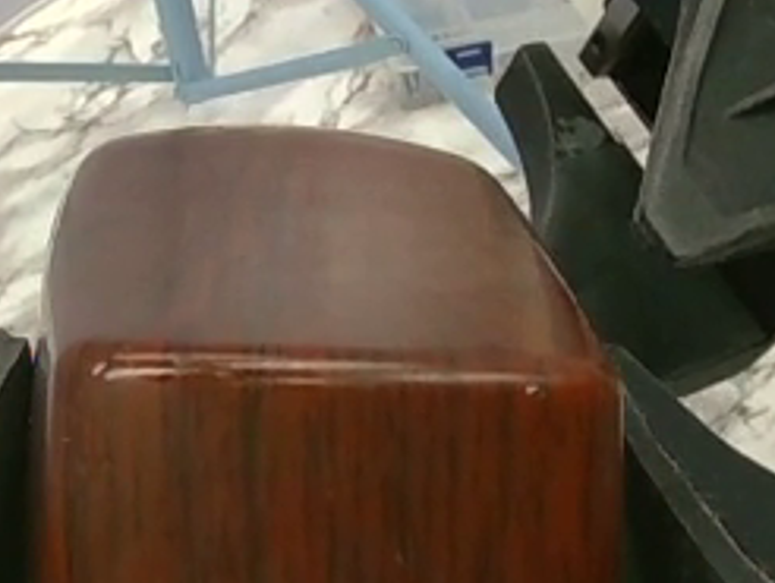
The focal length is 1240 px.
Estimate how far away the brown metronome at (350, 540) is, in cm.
10.6
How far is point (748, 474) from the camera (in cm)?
10.1
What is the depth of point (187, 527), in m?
0.103
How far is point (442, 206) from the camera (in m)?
0.141
